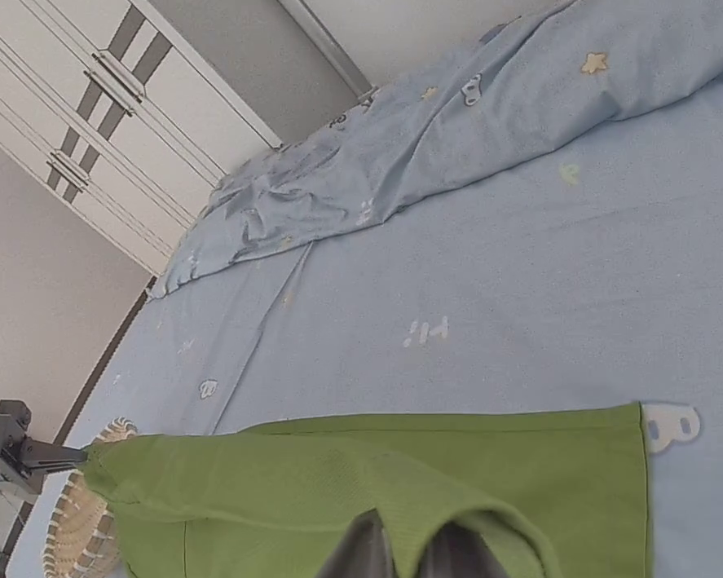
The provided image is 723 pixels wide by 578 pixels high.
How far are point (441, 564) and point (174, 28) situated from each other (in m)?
1.432

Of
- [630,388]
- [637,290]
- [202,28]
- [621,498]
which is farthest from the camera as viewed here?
[202,28]

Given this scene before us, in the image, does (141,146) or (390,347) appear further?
(141,146)

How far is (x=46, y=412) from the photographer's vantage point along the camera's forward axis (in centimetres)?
283.7

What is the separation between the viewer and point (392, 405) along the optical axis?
0.376m

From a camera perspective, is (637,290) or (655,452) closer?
(655,452)

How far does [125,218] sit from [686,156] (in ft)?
7.574

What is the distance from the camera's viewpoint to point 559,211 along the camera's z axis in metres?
0.386

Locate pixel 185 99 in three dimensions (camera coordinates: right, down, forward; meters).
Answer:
(-0.594, -0.629, 1.298)

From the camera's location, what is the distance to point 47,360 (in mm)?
2831

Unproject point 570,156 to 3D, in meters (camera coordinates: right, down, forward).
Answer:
(0.232, -0.149, 0.426)

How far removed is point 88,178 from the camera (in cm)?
186.4

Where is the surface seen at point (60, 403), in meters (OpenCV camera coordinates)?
(-2.418, 0.895, 2.943)

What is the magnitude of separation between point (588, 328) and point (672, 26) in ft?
1.190

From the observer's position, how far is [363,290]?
529 millimetres

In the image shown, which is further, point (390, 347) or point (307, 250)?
point (307, 250)

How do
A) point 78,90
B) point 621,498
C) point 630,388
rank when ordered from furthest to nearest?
1. point 78,90
2. point 630,388
3. point 621,498

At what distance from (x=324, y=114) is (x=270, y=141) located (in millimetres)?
269

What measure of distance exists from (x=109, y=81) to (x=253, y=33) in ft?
1.818

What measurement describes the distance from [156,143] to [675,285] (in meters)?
1.723

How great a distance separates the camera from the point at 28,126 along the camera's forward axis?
1675 mm

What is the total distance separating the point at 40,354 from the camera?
276.3 cm

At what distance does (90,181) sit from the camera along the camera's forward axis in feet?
6.144
